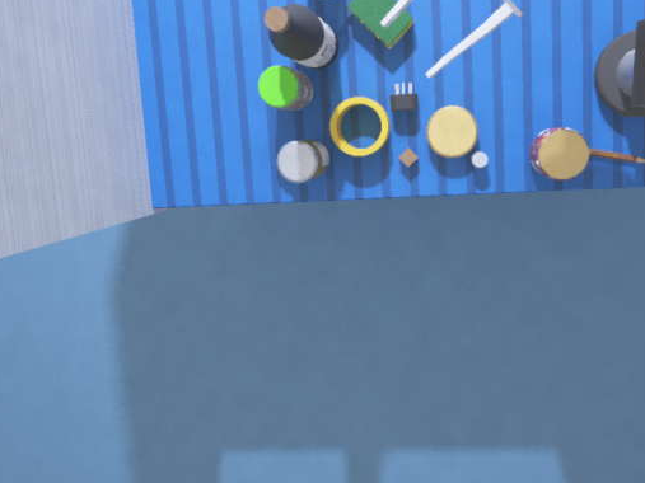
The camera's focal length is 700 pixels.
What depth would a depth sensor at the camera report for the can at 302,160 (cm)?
Roughly 110.4 centimeters
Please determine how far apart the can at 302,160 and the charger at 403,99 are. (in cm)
Roughly 20.0 centimeters
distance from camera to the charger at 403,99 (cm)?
Roughly 114.3 centimeters
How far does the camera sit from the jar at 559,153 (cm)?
Roughly 105.9 centimeters
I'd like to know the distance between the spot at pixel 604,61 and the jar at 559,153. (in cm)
Roughly 17.3 centimeters
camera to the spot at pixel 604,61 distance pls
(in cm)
Roughly 108.5 centimeters
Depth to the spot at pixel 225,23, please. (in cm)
Roughly 121.3 centimeters
